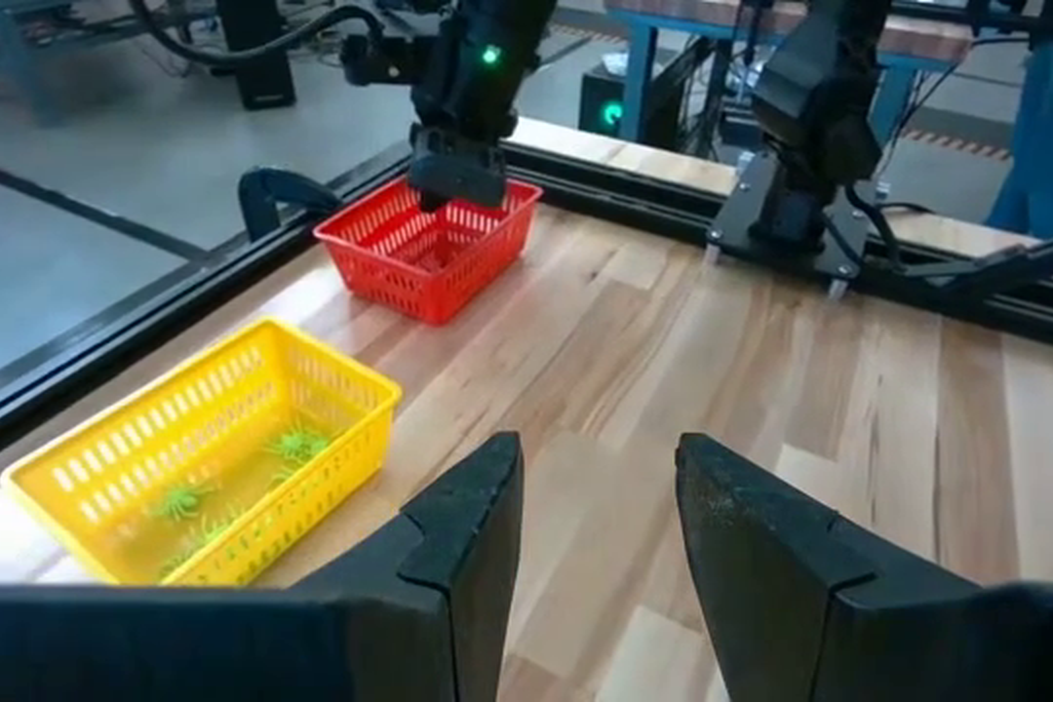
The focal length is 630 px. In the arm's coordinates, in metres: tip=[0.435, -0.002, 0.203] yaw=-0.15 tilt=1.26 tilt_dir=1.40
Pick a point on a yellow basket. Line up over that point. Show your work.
Yellow basket: at (108, 459)
Where the gripper would land: below the image
Offset right in the image: about -0.229 m
Offset up in the image: about 0.145 m
Image right, in the arm's axes = (cos(yaw), sin(yaw)) = (cos(-0.15), sin(-0.15)) = (0.989, -0.149)
Image up, in the arm's axes = (-sin(yaw), cos(yaw)) = (0.149, 0.989)
Move = offset right * image right + offset up * image up = -0.229 * (0.989, -0.149) + 0.145 * (0.149, 0.989) = (-0.205, 0.178) m
Goal = tip + move = (0.435, -0.002) + (-0.205, 0.178) = (0.230, 0.176) m
Distance to move = sqrt((-0.205)^2 + 0.178^2) = 0.271 m
Lined up before moving (within 0.02 m)? 0.271 >= 0.02, so no
